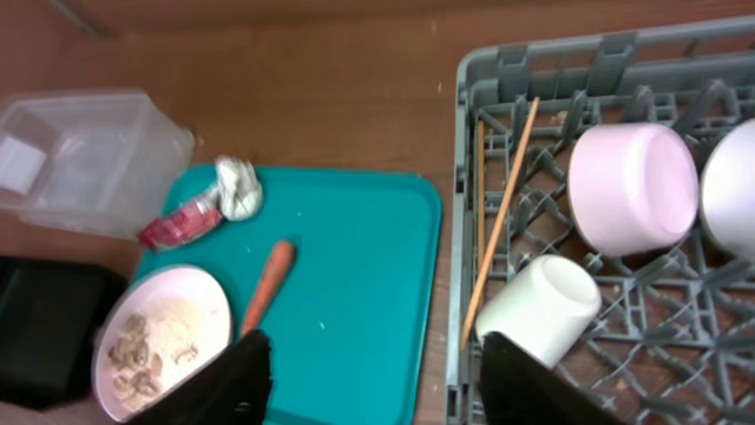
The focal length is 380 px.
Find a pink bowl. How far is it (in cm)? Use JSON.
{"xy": [631, 190], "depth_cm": 29.4}
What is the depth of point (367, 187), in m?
0.494
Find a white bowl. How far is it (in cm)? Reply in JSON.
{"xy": [731, 190], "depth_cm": 29.0}
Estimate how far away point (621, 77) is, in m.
0.397
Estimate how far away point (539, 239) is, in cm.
39.8
